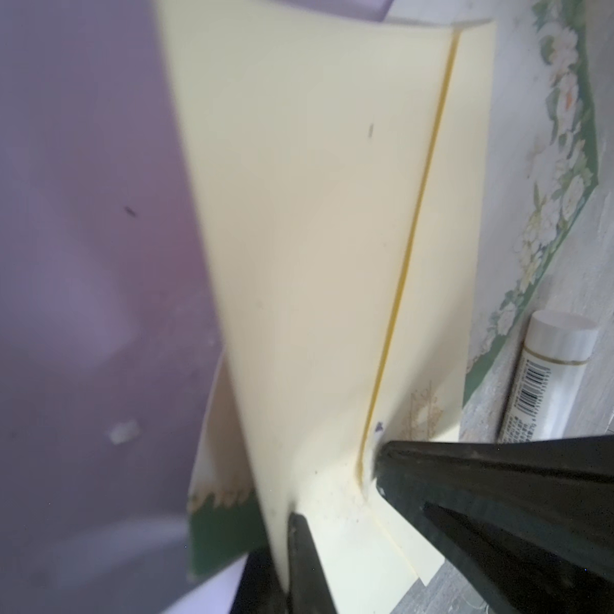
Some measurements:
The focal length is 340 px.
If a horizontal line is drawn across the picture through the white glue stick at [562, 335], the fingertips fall below it.
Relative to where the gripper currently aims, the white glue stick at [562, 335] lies 14 cm right and 1 cm up.
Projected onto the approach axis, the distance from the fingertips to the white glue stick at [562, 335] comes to 8 cm.
